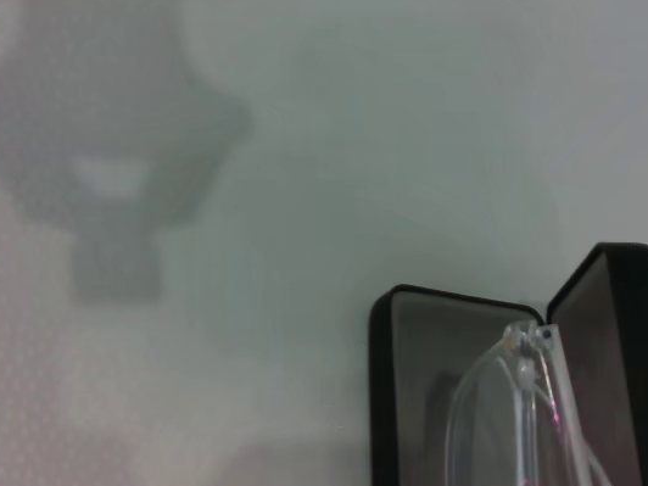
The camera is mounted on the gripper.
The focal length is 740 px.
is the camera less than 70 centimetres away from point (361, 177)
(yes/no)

Yes.

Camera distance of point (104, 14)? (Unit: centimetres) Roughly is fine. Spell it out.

Twenty-seven centimetres.

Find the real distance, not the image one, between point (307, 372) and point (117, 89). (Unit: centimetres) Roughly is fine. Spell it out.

Twelve centimetres.

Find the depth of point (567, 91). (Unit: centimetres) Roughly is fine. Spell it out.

Thirty-seven centimetres.

